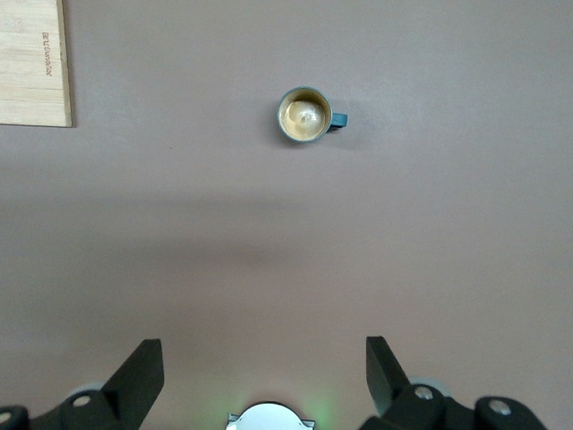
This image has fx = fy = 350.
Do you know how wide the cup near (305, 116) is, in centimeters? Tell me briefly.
The cup near (305, 116) is roughly 9.0cm across.
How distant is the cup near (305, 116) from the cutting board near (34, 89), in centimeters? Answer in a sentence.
The actual distance between the cutting board near (34, 89) and the cup near (305, 116) is close to 48.8cm.
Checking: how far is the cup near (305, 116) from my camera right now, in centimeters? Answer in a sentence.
Along the camera's viewing axis, the cup near (305, 116) is 59.4cm out.
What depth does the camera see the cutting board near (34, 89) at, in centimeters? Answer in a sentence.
The cutting board near (34, 89) lies at roughly 61.5cm from the camera.
